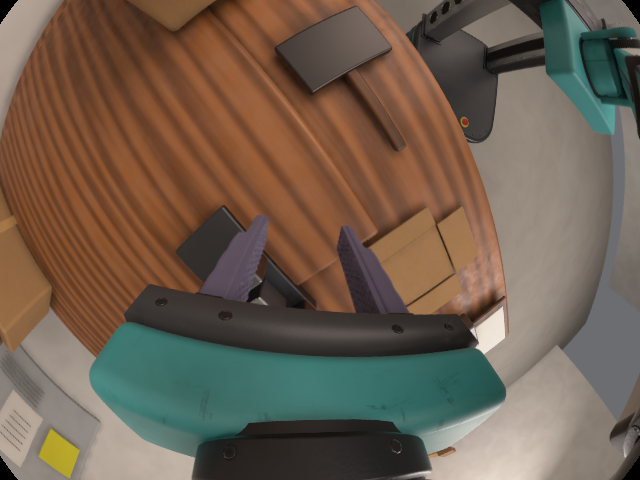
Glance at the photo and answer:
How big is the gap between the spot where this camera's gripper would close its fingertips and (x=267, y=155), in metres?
0.182

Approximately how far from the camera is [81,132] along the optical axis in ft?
0.842

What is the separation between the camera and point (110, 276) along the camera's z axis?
0.388m

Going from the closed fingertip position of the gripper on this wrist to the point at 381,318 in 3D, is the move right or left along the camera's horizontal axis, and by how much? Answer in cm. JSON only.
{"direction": "right", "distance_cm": 3.7}

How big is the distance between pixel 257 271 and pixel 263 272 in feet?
0.052

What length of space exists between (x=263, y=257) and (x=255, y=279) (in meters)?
0.058

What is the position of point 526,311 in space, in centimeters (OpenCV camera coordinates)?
(230.0, 79.6, 178.0)

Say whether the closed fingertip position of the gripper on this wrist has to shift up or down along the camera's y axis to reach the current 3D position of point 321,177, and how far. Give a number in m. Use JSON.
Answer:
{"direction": "up", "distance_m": 0.089}

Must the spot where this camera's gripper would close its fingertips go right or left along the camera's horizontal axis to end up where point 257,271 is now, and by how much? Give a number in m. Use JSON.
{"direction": "left", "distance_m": 0.075}

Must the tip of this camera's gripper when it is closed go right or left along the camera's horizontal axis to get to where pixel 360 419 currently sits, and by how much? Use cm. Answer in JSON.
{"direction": "right", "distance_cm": 2.3}

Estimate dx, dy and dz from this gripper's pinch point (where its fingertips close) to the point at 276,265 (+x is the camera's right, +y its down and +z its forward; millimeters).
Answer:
(-61, 51, 189)

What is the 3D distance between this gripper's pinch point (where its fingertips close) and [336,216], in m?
0.175

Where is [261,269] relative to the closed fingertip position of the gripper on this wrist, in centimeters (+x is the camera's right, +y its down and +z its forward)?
(-7.3, 5.1, 13.2)

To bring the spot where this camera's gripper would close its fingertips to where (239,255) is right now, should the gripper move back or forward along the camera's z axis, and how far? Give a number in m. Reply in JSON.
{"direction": "back", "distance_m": 0.083}

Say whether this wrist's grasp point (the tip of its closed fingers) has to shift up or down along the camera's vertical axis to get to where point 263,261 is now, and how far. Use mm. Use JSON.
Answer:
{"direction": "down", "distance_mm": 41}

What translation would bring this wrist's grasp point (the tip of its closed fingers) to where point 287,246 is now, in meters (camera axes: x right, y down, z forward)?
(-0.040, 0.017, 0.182)

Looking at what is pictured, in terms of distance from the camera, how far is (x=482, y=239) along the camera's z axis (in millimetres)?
439

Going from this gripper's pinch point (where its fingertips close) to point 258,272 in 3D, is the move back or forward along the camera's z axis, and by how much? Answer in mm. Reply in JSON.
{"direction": "forward", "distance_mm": 118}

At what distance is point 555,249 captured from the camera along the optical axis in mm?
1487

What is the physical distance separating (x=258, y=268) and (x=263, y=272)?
11 millimetres
